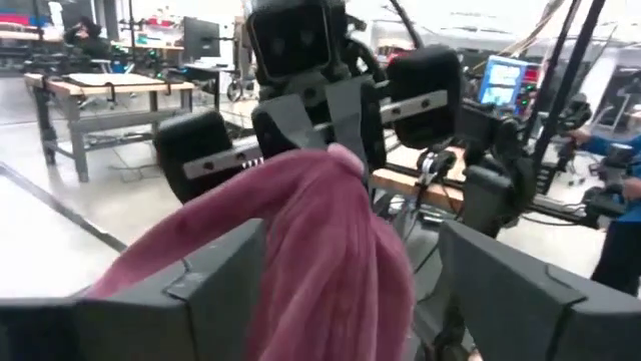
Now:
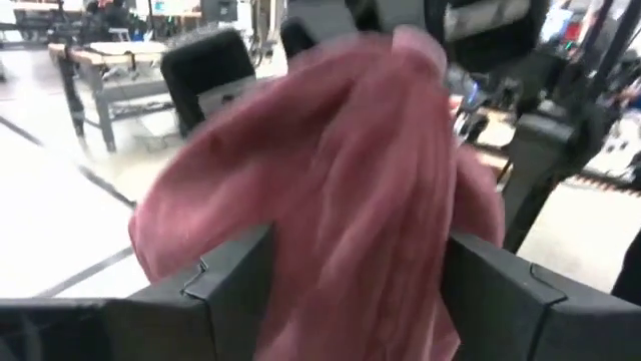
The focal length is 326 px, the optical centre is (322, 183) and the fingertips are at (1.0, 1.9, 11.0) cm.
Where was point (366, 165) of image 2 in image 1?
[308, 241]
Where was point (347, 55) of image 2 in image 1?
[293, 159]
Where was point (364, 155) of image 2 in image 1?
[307, 233]
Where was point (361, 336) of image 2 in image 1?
out of view
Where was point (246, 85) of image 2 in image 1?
[224, 155]
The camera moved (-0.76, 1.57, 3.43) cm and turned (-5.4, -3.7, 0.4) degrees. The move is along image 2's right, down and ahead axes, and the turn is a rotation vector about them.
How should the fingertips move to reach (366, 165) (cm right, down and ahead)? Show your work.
In image 1: (308, 241)
Lens distortion: small
Without the rotation = (308, 241) rotated by (5.4, 3.7, -0.4) degrees = (329, 210)
Parallax in y = 210 - 165 = 45 px
Pixels from centre = 210 - 183 = 27 px
Depth = (focal length * move down - pixels from centre * move ahead) / parallax = (326 * 1.57 - 27 * 3.43) / 45 = (511.82 - 92.61) / 45 = 419.21 / 45 = 9.3 cm
Right of the camera = (x - centre x) * depth / focal length = (366 - 322) * 9.3 / 326 = 1.3 cm
Down from the camera = (y - centre y) * depth / focal length = (165 - 183) * 9.3 / 326 = -0.5 cm
From the fingertips = (right, down, depth) - fingertips = (1.3, -0.5, 9.3) - (1.0, 1.9, 11.0) = (0.3, -2.4, -1.7) cm
If I closed now, would that point be between the fingertips? no
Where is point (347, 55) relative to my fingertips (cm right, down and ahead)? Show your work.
In image 1: (293, 159)
Lens distortion: small
Without the rotation = (293, 159) rotated by (5.4, 3.7, -0.4) degrees = (314, 128)
Parallax in y = 128 - 55 = 73 px
Pixels from centre = 128 - 183 = -55 px
Depth = (focal length * move down - pixels from centre * move ahead) / parallax = (326 * 1.57 - (-55) * 3.43) / 73 = (511.82 - (-188.65)) / 73 = 700.47 / 73 = 9.6 cm
Right of the camera = (x - centre x) * depth / focal length = (347 - 322) * 9.6 / 326 = 0.7 cm
Down from the camera = (y - centre y) * depth / focal length = (55 - 183) * 9.6 / 326 = -3.8 cm
From the fingertips = (right, down, depth) - fingertips = (0.7, -3.8, 9.6) - (1.0, 1.9, 11.0) = (-0.3, -5.7, -1.4) cm
If I closed now, would that point be between the fingertips? no
